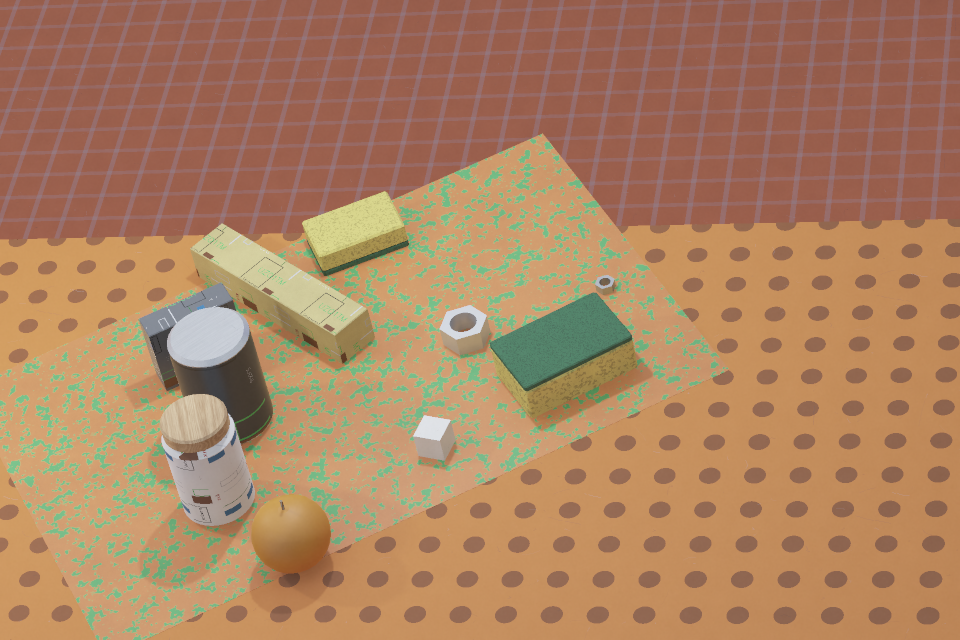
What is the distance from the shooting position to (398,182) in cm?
455.3

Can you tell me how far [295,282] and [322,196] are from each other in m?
1.318

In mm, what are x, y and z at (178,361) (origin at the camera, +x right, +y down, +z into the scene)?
(-263, 36, 3097)

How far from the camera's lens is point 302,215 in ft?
14.891

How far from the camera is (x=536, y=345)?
3.131 metres

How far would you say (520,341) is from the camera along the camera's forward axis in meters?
3.138

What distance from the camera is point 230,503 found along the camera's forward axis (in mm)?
3075

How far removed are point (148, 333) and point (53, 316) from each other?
17.9cm

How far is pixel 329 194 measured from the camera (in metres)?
4.559

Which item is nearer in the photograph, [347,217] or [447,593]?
[447,593]

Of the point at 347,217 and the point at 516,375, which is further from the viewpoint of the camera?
the point at 347,217

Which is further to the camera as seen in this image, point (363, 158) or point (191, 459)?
point (363, 158)

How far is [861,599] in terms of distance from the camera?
2.914 meters

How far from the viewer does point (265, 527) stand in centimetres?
300.5

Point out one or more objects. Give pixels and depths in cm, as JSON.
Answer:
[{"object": "nut", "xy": [462, 322], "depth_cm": 321.5}, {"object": "sponge", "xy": [355, 233], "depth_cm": 329.6}]

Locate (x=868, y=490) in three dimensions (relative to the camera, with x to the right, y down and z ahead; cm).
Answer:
(32.8, 14.4, 299.8)

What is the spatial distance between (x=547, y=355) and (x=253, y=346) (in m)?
0.259

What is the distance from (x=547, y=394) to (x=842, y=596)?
34.8 cm
